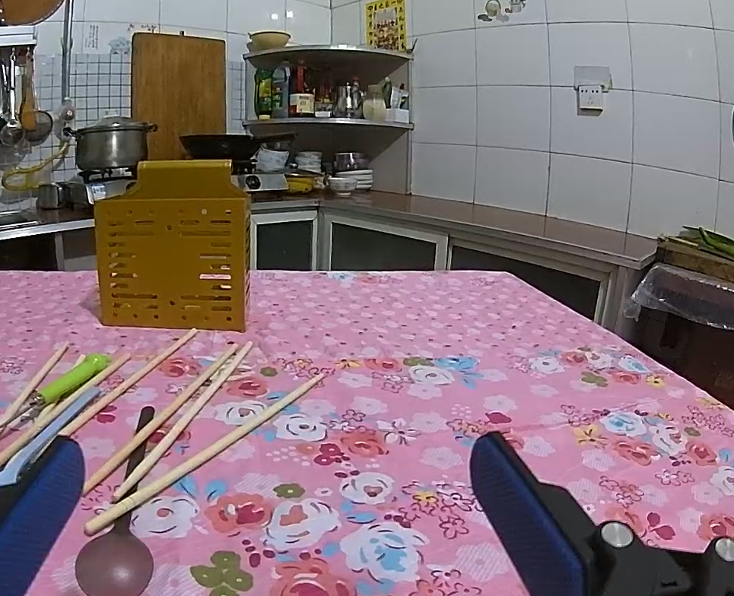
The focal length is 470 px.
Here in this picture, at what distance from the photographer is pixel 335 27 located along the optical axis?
7.167ft

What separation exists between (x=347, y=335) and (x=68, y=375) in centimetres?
25.7

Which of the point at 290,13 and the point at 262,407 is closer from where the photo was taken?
the point at 262,407

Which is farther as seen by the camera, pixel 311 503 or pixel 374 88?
pixel 374 88

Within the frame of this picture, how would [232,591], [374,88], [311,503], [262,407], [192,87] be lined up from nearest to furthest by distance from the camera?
[232,591] → [311,503] → [262,407] → [192,87] → [374,88]

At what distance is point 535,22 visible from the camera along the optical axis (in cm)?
149.7

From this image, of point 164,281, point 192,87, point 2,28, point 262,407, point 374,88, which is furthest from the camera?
point 374,88

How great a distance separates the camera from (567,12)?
1.40 m

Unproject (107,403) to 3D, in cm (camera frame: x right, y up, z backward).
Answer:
(-18.0, -7.6, -28.8)

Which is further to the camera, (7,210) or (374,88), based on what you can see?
(374,88)

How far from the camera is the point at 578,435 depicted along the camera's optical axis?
0.31 metres

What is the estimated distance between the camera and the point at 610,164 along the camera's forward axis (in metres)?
1.45

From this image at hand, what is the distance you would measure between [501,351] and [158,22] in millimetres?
1888

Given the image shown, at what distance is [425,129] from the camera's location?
77.45 inches

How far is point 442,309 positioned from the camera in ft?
1.86

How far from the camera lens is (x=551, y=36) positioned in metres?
1.47

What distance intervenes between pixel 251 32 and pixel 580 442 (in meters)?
2.17

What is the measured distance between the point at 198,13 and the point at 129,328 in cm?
184.4

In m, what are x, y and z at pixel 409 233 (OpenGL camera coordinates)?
(0.131, 0.192, -1.408)

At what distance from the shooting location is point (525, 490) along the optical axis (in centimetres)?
8.8

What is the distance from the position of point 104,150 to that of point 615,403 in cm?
144.5

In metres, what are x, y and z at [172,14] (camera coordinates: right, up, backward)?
(-0.762, 1.210, -1.588)

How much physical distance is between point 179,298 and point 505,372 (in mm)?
316
